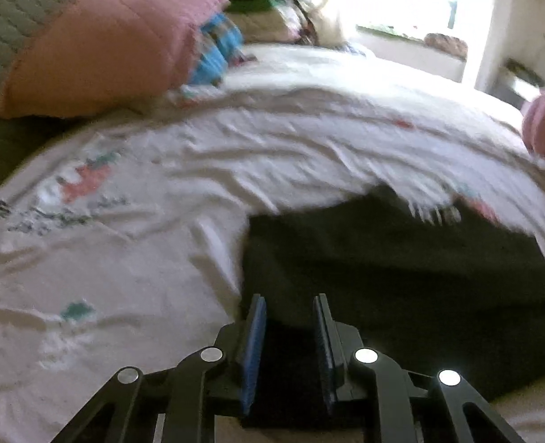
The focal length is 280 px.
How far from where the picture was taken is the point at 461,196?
0.345 metres

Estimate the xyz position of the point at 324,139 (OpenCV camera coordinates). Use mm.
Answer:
(84, -134, 432)

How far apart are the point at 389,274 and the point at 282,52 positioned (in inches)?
51.29

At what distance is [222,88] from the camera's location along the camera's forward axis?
1.659 feet

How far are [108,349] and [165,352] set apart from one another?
5.0 centimetres

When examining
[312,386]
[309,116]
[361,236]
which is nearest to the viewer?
[312,386]

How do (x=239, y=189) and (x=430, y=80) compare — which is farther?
(x=430, y=80)

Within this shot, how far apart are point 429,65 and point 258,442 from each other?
120.99 inches

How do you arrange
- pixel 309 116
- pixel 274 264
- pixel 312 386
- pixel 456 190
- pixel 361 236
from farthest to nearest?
pixel 309 116, pixel 456 190, pixel 361 236, pixel 274 264, pixel 312 386

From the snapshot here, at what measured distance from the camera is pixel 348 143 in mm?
430

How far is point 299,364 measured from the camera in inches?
6.32

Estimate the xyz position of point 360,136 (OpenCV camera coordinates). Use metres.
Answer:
(0.154, -0.152, 0.455)

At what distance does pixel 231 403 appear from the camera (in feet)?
0.198

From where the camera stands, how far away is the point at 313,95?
0.553 m

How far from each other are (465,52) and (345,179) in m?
2.956

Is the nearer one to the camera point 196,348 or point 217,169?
point 196,348

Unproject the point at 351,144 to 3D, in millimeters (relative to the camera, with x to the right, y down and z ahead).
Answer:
(129, -128, 428)

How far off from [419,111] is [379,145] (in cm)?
34.1

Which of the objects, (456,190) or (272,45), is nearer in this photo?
(456,190)

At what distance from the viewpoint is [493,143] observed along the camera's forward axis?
0.538 metres

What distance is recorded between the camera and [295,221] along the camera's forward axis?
0.269m

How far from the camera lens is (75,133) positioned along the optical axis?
15.93 inches

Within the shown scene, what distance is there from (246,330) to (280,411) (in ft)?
0.321
